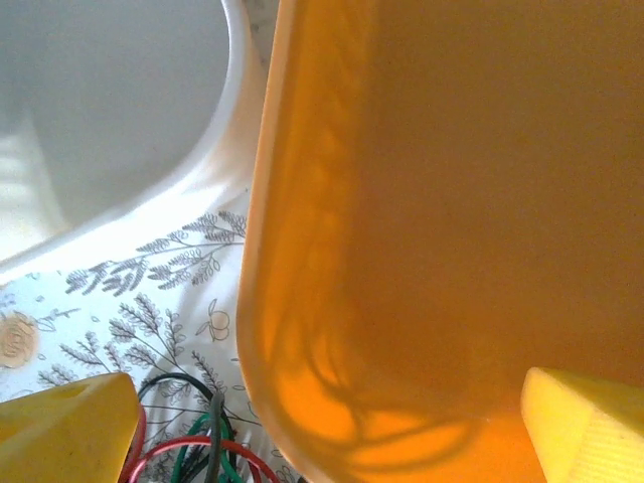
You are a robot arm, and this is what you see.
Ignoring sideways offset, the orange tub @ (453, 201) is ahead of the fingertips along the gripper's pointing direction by 82mm.
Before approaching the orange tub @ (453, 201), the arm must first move 52mm to the right and 19mm up.
